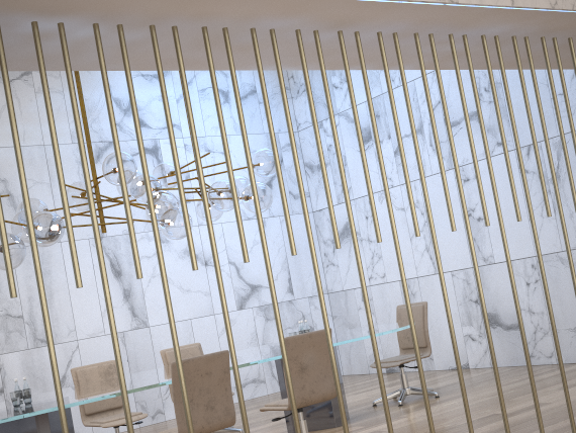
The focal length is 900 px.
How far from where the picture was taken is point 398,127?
4233 mm

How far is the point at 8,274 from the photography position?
3081 millimetres

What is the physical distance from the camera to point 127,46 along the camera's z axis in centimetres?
394

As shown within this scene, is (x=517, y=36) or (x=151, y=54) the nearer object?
(x=151, y=54)

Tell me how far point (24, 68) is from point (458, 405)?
5812 millimetres

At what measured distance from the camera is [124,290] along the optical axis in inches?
459

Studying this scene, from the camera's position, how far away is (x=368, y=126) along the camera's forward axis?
487 inches

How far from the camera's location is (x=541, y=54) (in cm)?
562

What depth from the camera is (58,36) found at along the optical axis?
3663 mm

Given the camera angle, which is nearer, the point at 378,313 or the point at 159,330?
the point at 159,330

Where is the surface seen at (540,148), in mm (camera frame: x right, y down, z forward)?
(2823, -761, 10061)

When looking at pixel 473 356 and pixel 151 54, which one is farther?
pixel 473 356

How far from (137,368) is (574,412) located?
20.4 feet

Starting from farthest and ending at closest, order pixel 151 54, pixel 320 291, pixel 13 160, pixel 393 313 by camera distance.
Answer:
pixel 393 313 → pixel 13 160 → pixel 151 54 → pixel 320 291

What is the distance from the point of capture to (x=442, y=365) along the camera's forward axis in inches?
458

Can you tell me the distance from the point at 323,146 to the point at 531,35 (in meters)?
8.17

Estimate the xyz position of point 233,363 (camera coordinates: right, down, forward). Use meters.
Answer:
(-0.21, 0.58, 3.51)

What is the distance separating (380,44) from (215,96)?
38.9 inches

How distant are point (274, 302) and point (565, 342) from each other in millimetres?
7166

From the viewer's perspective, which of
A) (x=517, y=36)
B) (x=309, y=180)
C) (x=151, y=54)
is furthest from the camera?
(x=309, y=180)

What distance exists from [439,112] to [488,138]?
2.86ft

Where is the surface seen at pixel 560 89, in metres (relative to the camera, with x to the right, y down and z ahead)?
(2.96, -1.37, 9.78)

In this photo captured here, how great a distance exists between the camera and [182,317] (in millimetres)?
12044
